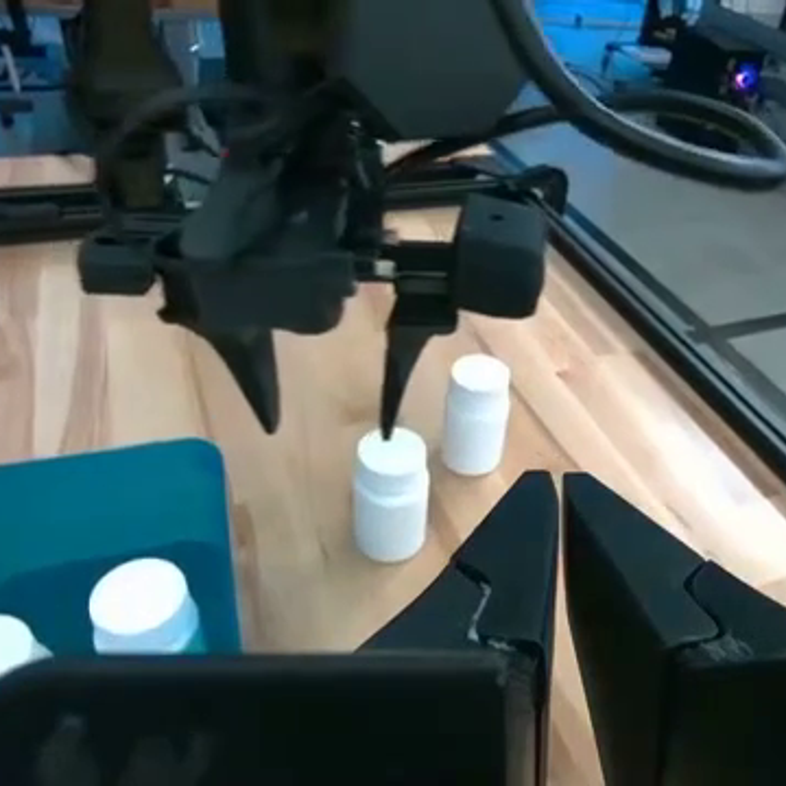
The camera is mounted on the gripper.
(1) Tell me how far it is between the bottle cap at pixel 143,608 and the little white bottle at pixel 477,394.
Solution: ~206 mm
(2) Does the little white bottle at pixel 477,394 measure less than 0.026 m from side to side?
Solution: No
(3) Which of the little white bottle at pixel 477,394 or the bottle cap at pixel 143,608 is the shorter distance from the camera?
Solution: The bottle cap, I think.
